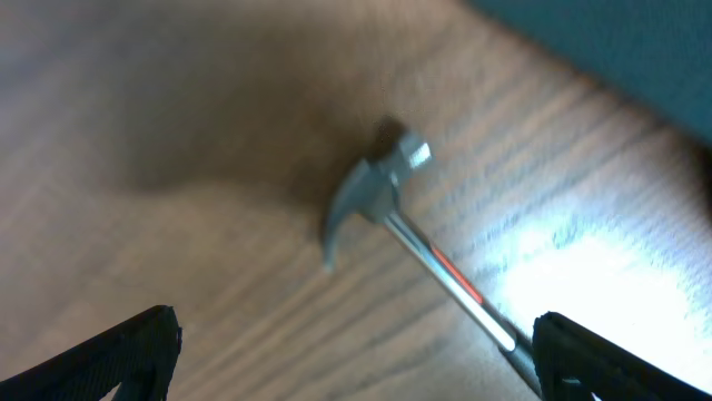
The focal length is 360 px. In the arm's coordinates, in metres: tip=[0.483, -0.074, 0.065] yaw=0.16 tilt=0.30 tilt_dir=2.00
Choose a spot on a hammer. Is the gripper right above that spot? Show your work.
Hammer: pixel (367, 194)
Spot straight below the gripper: (369, 248)
Error right in the picture ≈ -0.001 m
Error up in the picture ≈ 0.026 m
Picture right, in the arm's axes = (cos(yaw), sin(yaw)) = (cos(0.16), sin(0.16)) = (0.987, 0.159)
Picture up, in the arm's axes = (-sin(yaw), cos(yaw)) = (-0.159, 0.987)
Move = error right × picture right + error up × picture up = -0.001 × (0.987, 0.159) + 0.026 × (-0.159, 0.987) = (-0.005, 0.026) m
Target = tip + move = (0.483, -0.074) + (-0.005, 0.026) = (0.478, -0.048) m
Length of the move = √((-0.005)² + 0.026²) = 0.026 m
Lined up (within 0.02 m)? 0.026 ≥ 0.02, so no
